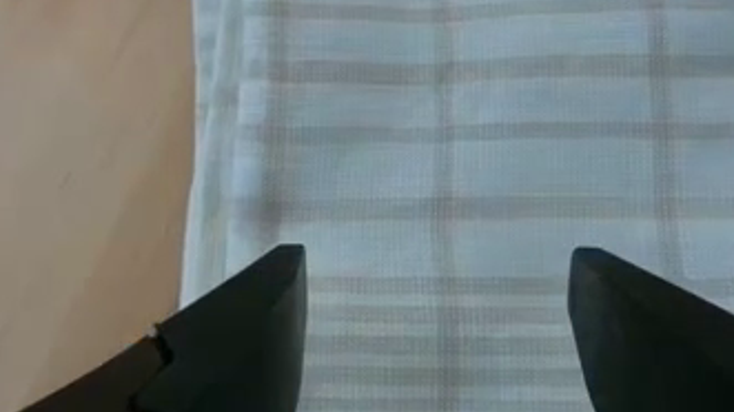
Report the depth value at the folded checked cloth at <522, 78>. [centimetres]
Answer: approximately 20.5 cm
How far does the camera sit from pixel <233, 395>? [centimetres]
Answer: approximately 7.1 cm
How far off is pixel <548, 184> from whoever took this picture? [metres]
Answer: approximately 0.201 m
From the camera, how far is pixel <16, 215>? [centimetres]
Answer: approximately 24.0 cm
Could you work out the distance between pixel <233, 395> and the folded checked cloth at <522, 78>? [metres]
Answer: approximately 0.156 m
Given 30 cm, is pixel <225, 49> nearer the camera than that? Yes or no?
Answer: yes
